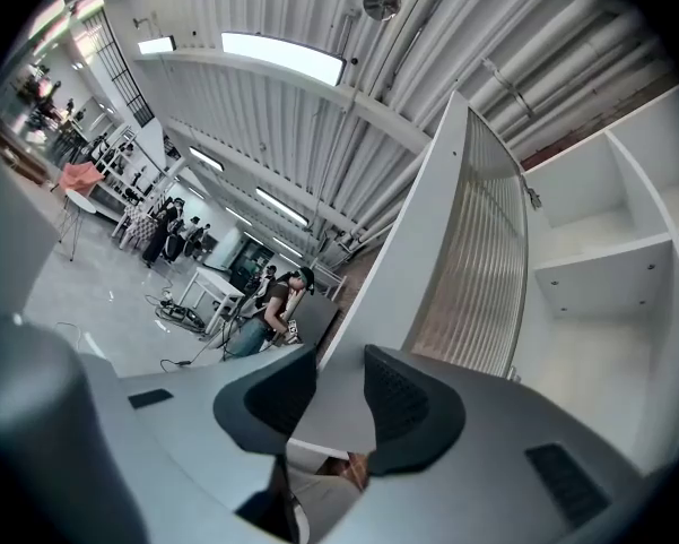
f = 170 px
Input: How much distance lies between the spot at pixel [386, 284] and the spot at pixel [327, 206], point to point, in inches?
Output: The distance is about 118.6 inches.
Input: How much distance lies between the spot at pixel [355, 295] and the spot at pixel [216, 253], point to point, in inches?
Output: The distance is about 147.6 inches.
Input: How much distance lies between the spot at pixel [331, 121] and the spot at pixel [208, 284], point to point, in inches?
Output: The distance is about 116.5 inches.
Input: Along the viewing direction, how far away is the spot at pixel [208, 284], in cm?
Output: Maybe 247.4 centimetres.
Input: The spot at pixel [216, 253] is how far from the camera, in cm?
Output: Looks like 375.5 centimetres.
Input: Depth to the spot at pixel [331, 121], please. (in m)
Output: The camera is 1.402 metres from the spot at pixel [331, 121].
